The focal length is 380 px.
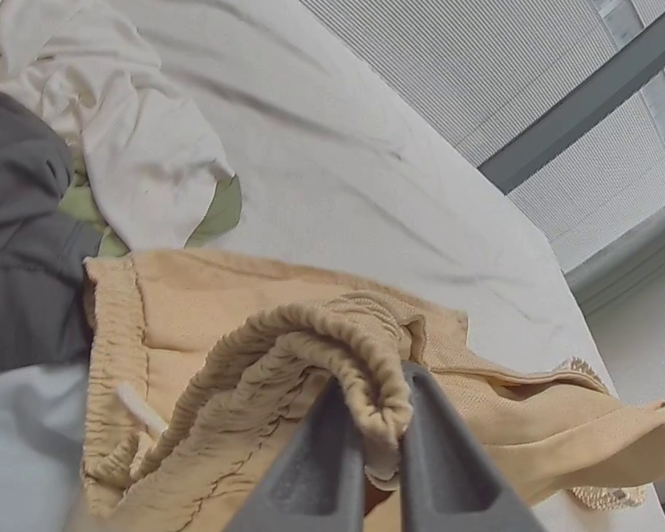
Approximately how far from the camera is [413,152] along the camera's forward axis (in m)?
0.83

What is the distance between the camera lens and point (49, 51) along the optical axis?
0.21 metres

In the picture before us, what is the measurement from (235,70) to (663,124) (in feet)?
5.49

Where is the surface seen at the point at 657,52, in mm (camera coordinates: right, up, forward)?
(1163, 695, 914)

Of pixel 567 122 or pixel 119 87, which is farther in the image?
pixel 567 122

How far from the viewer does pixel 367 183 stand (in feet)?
1.86

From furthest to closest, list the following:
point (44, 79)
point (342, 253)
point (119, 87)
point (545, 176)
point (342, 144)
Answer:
point (545, 176) → point (342, 144) → point (342, 253) → point (119, 87) → point (44, 79)

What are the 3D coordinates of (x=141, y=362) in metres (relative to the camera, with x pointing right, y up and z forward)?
(-0.094, -0.051, 0.184)

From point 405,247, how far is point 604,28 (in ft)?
4.16

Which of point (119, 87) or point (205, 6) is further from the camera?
point (205, 6)

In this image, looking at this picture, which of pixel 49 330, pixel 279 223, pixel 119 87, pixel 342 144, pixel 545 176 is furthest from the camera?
pixel 545 176

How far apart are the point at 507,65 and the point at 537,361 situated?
39.97 inches

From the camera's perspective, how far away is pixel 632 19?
943 millimetres

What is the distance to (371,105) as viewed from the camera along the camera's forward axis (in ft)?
2.64

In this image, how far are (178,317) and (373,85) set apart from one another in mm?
883

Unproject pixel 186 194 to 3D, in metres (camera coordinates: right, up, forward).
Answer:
(-0.119, 0.054, 0.299)

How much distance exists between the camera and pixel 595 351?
106.7 cm

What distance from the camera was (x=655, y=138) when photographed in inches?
47.09

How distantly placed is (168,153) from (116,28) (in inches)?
4.70

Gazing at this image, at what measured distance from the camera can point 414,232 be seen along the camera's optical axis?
587 millimetres

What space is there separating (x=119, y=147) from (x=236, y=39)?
36.3 centimetres

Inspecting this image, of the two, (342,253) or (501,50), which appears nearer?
(342,253)

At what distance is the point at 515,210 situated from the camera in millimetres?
1384
